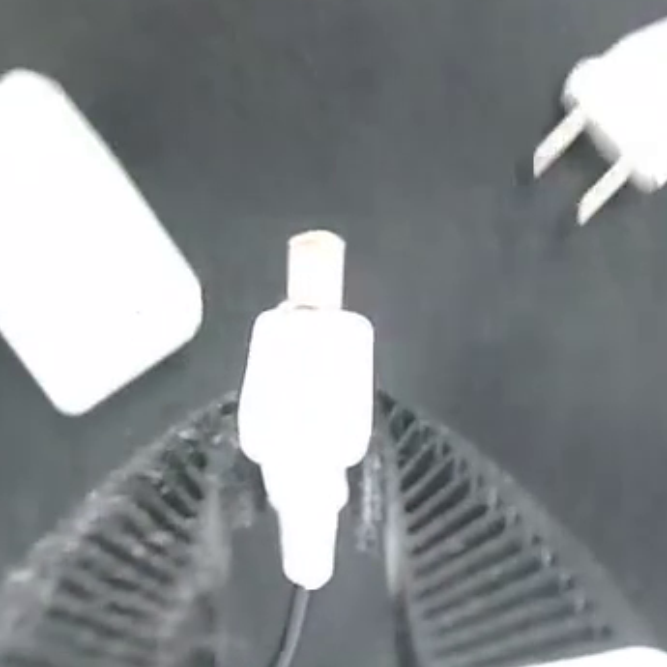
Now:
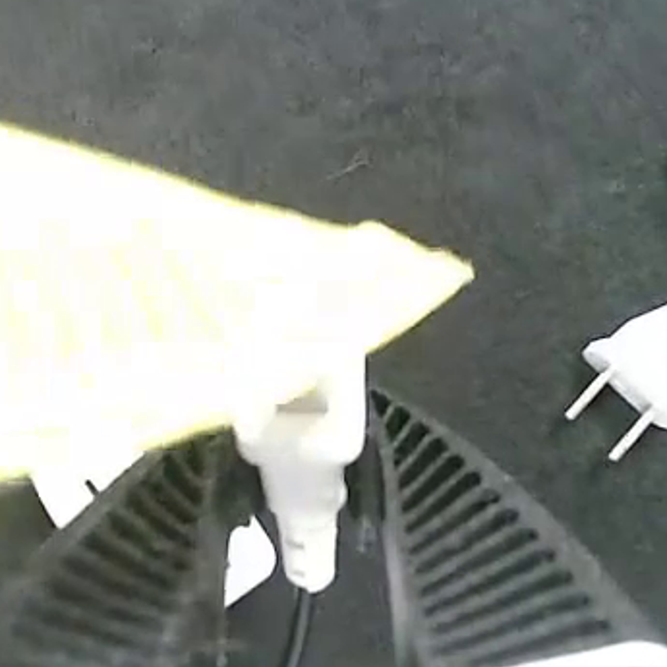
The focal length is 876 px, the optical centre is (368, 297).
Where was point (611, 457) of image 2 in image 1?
[579, 218]
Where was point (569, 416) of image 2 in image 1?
[536, 172]
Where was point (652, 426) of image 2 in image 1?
[626, 186]
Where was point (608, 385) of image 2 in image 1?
[582, 134]
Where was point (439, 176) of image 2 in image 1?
out of view
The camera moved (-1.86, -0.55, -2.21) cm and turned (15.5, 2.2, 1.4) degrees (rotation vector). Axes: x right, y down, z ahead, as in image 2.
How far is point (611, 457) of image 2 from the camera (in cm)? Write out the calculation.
Match in image 1: (579, 218)
Lens distortion: small
Without the rotation = (579, 218) rotated by (-15.5, -2.2, -1.4) degrees = (547, 452)
Parallax in x = 547 − 611 = -64 px
Pixels from centre = 547 − 368 = 179 px
Depth = (focal length × move right − pixels from centre × move ahead) ÷ parallax = (876 × (-1.86) − 179 × (-2.21)) ÷ (-64) = (-1629.36 − (-395.59)) ÷ (-64) = -1233.77 ÷ (-64) = 19.3 cm
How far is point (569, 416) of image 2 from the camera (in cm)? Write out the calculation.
Match in image 1: (536, 172)
Lens distortion: small
Without the rotation = (536, 172) rotated by (-15.5, -2.2, -1.4) degrees = (501, 407)
Parallax in x = 501 − 569 = -68 px
Pixels from centre = 501 − 368 = 133 px
Depth = (focal length × move right − pixels from centre × move ahead) ÷ parallax = (876 × (-1.86) − 133 × (-2.21)) ÷ (-68) = (-1629.36 − (-293.93)) ÷ (-68) = -1335.43 ÷ (-68) = 19.6 cm
